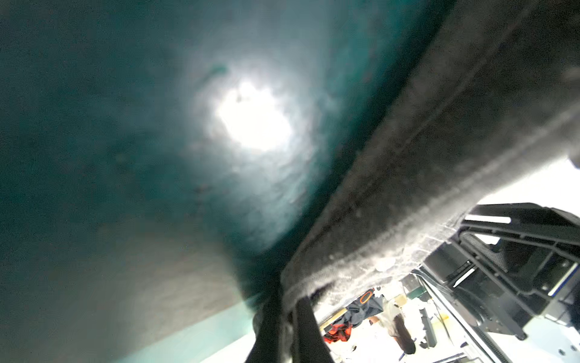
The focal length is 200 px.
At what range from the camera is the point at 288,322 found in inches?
3.02

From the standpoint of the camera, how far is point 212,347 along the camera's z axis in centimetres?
12.3

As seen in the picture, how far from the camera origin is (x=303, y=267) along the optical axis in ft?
0.232

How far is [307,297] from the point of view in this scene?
8.1cm

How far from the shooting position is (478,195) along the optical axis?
0.046 meters

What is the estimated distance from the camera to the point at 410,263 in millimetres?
115

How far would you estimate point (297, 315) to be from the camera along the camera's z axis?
72mm

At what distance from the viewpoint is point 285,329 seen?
7.5cm
